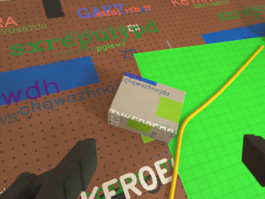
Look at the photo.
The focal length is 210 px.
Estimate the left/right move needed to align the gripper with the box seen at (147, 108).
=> left 0.017 m
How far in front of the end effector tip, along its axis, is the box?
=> 0.102 m
